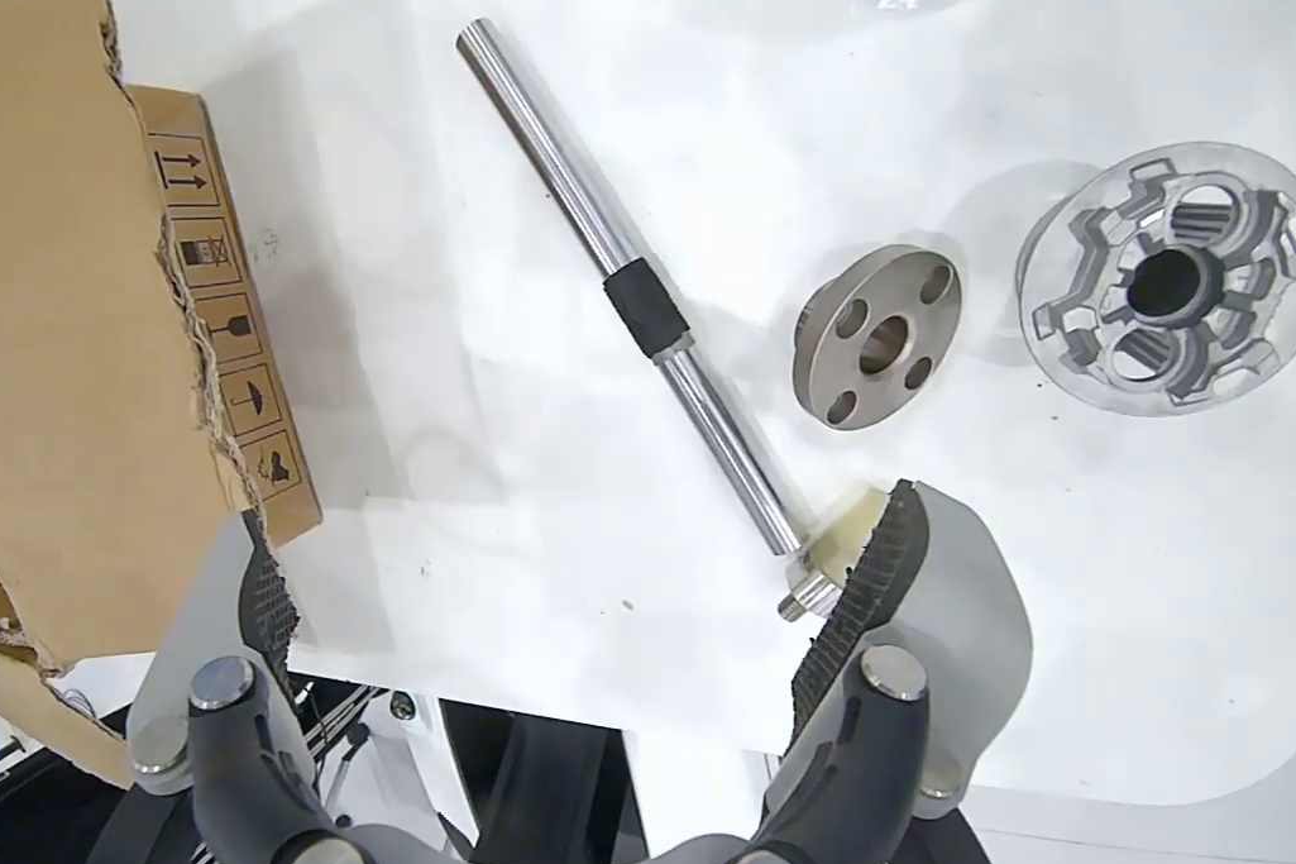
Operator: If motion from the round steel flange at pixel column 876, row 338's position to the metal rod at pixel column 629, row 299's position continued one more equal step, would it end up to the right or left of the metal rod at pixel column 629, row 299?
Robot: left
Operator: If the round steel flange at pixel column 876, row 338 and the toothed metal hub at pixel column 1175, row 281 swapped places, which way would the toothed metal hub at pixel column 1175, row 281 have to move across the image, right or left?
Robot: left
Operator: Which direction, left or right as seen by the camera, moves the toothed metal hub at pixel column 1175, row 281 horizontally farther from the metal rod at pixel column 629, row 299?
Robot: right
